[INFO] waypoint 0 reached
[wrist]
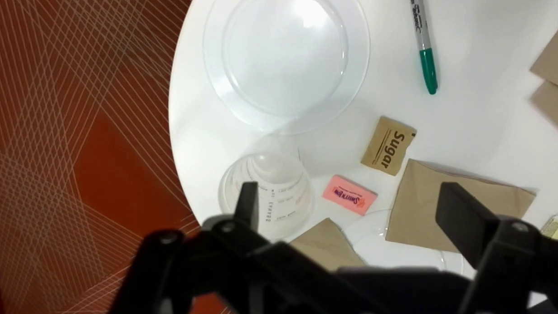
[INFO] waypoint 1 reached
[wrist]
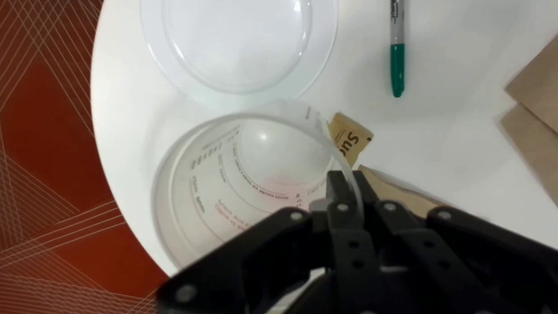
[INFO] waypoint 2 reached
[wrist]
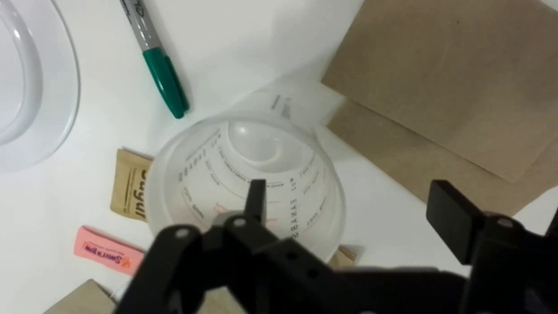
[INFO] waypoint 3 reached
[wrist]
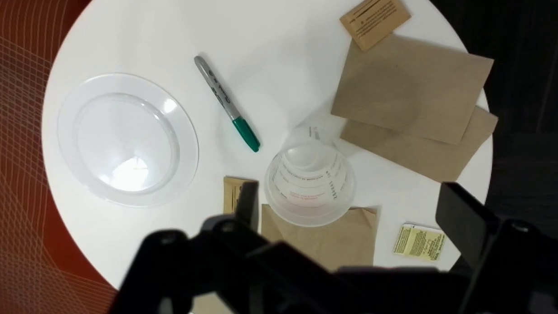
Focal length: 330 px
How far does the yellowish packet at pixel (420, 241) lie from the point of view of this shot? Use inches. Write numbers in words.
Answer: Eighteen inches
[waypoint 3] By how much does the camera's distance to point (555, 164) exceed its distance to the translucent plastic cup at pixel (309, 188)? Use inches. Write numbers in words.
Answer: Twenty-nine inches
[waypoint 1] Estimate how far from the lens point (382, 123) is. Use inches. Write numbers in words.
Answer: Fourteen inches
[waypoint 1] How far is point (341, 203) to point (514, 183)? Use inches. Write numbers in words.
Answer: Thirteen inches
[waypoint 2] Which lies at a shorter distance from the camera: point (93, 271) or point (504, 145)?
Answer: Point (504, 145)
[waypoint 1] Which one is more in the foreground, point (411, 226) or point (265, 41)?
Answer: Point (411, 226)
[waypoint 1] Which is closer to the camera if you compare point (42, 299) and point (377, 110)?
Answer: Point (377, 110)
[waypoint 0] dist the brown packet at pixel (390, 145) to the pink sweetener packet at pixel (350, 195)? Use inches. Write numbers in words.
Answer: Three inches
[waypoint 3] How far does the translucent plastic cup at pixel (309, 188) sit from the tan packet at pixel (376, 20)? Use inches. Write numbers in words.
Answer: Eight inches
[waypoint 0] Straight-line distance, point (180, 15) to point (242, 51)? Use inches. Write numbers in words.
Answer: Thirteen inches
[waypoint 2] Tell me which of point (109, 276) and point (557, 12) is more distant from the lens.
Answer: Point (109, 276)
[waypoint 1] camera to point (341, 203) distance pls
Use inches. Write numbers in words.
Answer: Five inches
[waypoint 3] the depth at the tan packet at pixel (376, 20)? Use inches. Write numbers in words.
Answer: Fourteen inches
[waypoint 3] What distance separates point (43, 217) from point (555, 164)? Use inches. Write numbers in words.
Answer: Sixty-two inches
